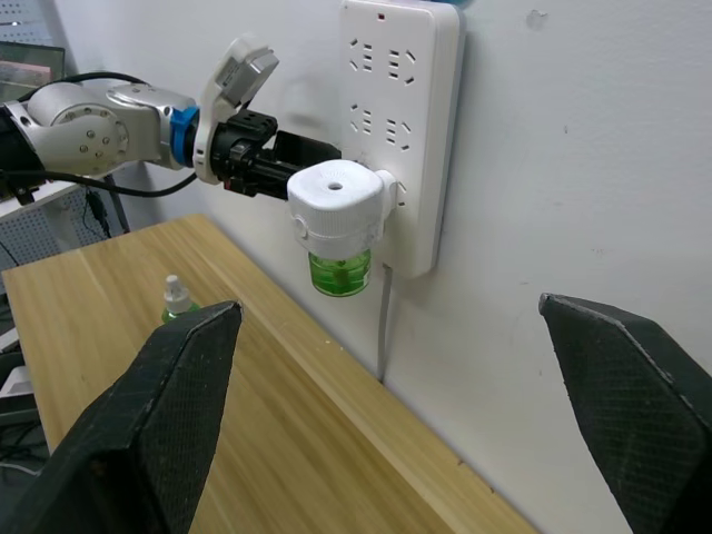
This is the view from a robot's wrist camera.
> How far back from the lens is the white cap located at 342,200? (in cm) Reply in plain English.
The white cap located at 342,200 has a depth from the camera of 26.0 centimeters.
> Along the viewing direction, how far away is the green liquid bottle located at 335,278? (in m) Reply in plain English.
The camera sees the green liquid bottle located at 335,278 at a depth of 0.303 meters.
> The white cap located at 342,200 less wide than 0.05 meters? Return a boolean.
False
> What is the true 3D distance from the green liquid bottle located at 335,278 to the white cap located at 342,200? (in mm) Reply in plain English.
In the real scene, the green liquid bottle located at 335,278 and the white cap located at 342,200 are separated by 65 millimeters, point to point.
